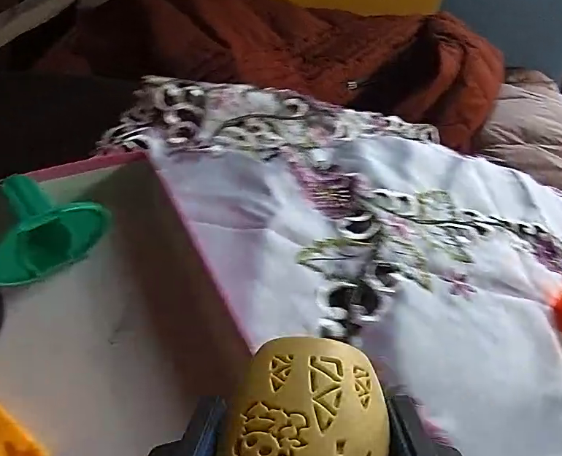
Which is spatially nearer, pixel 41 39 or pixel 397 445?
pixel 397 445

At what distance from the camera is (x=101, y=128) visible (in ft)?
1.160

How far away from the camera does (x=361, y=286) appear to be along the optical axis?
0.275 metres

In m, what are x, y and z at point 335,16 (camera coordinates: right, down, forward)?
(0.096, -0.400, 0.773)

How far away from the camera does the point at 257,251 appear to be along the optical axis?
270 millimetres

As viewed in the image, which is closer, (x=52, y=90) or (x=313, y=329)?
(x=313, y=329)

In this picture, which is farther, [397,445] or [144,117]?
[144,117]

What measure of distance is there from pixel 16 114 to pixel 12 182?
167 millimetres

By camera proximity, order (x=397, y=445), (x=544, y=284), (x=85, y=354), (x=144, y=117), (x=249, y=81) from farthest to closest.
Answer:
(x=249, y=81), (x=144, y=117), (x=544, y=284), (x=85, y=354), (x=397, y=445)

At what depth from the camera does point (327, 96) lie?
0.603 metres

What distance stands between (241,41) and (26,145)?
1.372 feet

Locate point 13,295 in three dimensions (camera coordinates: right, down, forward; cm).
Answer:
(-14.5, 3.2, 21.0)

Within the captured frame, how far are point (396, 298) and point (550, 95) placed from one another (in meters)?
0.772

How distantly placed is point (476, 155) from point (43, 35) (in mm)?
902

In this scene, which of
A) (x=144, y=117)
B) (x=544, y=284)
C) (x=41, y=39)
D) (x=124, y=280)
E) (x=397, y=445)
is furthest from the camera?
(x=41, y=39)

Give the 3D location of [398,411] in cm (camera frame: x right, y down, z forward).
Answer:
(2.9, 4.4, 10.0)

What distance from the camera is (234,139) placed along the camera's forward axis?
36.5 centimetres

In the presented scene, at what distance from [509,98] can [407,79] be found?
0.238 m

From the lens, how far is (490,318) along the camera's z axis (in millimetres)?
279

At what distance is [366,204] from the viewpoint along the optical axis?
0.339 metres

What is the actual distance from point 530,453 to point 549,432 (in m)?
0.026

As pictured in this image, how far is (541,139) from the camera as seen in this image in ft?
2.061

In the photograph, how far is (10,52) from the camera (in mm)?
819
